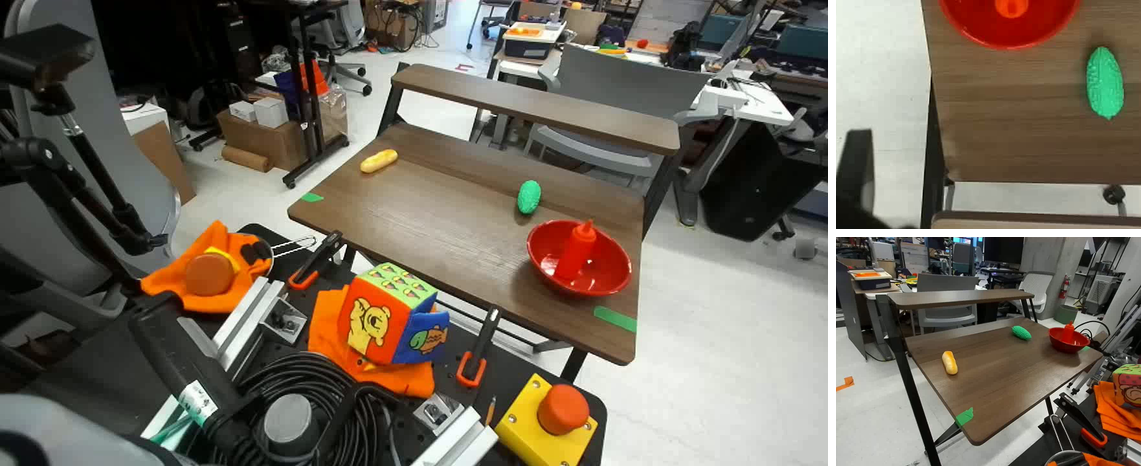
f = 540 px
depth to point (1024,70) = 727 millimetres
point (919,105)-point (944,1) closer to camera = Point (944,1)
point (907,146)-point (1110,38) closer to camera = Point (1110,38)
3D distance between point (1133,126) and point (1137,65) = 95 millimetres
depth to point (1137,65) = 712 millimetres
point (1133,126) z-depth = 765 millimetres
